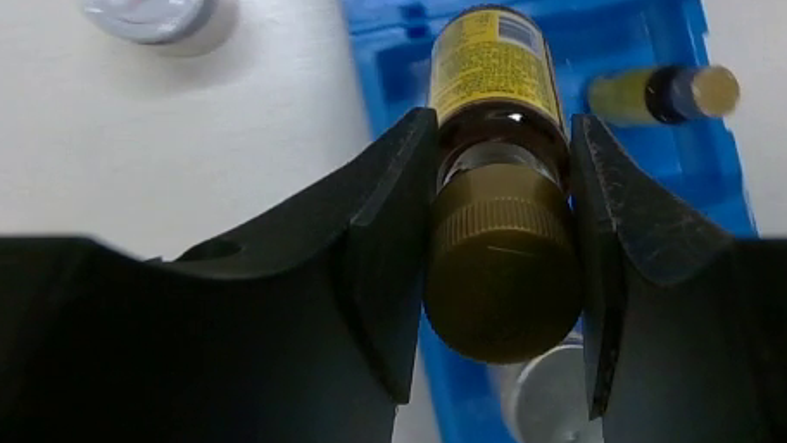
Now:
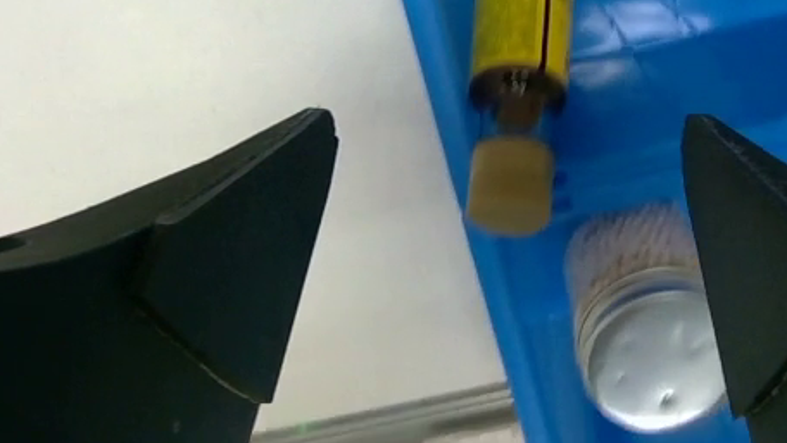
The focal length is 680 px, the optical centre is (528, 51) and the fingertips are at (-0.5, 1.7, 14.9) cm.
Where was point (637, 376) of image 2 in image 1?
[549, 422]
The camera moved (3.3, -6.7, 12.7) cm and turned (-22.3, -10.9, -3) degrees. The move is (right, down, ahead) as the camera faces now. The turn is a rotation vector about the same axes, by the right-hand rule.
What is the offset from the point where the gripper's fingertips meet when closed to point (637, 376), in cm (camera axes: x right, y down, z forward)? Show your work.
Same point in image 1: (549, 422)
Lens distortion: small
Without the rotation = (549, 422) rotated by (22.3, 10.9, 3) degrees = (661, 134)
Shift in y = 134 - 376 = -242 px
Pixels from centre = 134 - 51 = 83 px
Depth = (focal length · move down - pixels from centre · move ahead) / shift = (680 · (-6.7) - 83 · 12.7) / (-242) = (-4556 - 1054.1) / (-242) = -5610.1 / (-242) = 23.2 cm
Right of the camera = (x - centre x) · depth / focal length = (637 - 528) · 23.2 / 680 = 3.7 cm
Down from the camera = (y - centre y) · depth / focal length = (376 - 51) · 23.2 / 680 = 11.1 cm
Offset = (right, down, depth) - fingertips = (3.7, 11.1, 23.2) - (-0.5, 1.7, 14.9) = (4.2, 9.4, 8.3) cm
Between the fingers? no
